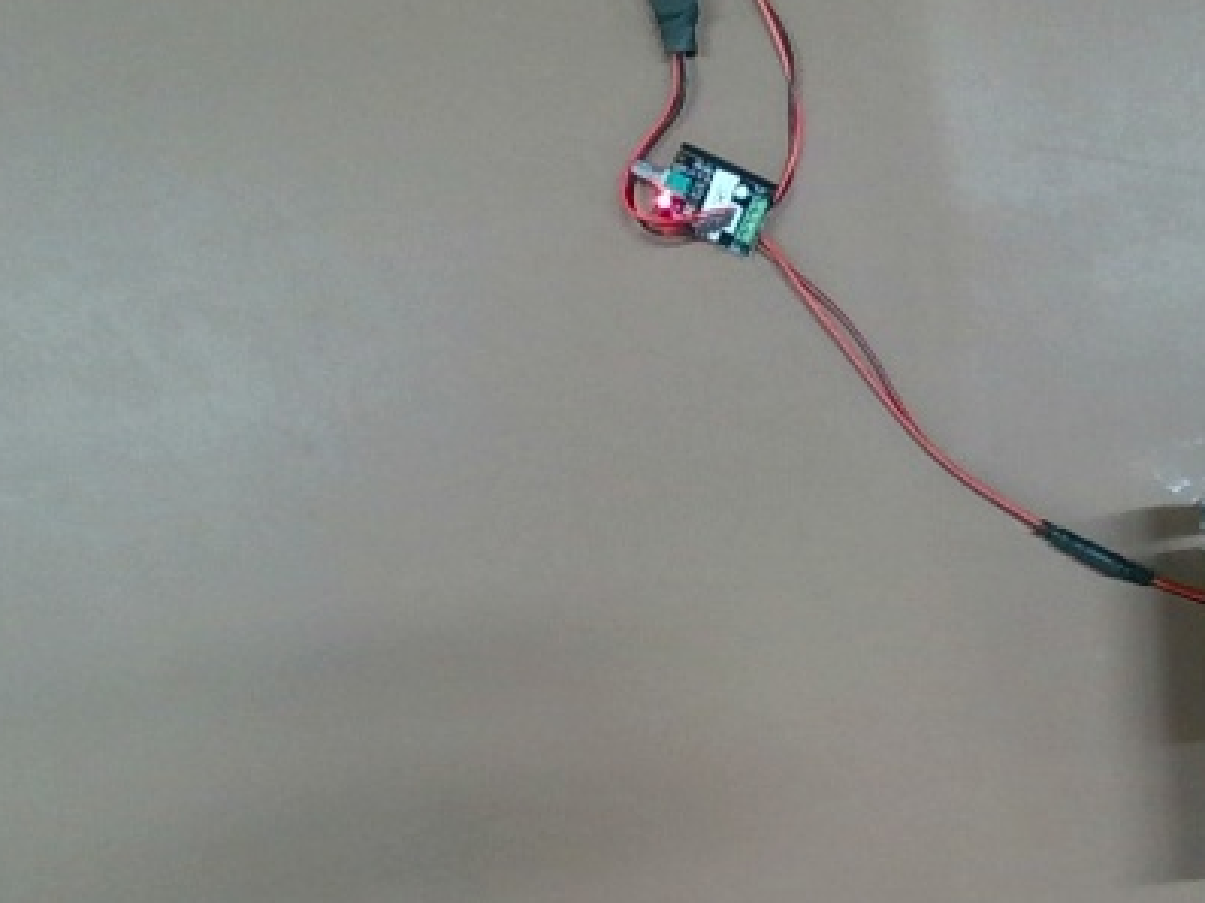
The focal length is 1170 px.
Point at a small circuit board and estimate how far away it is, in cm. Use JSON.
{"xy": [714, 191], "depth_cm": 53.7}
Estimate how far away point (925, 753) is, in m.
0.58
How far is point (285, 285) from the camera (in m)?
0.56
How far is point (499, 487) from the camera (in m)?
0.57
